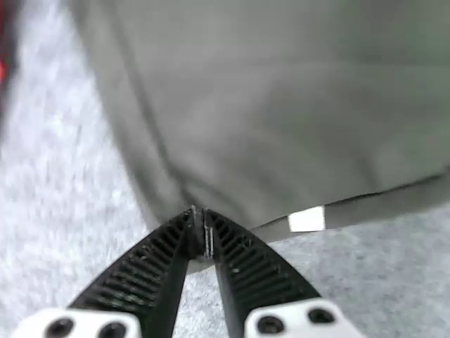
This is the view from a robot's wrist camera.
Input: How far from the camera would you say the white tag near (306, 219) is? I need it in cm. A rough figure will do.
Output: 15
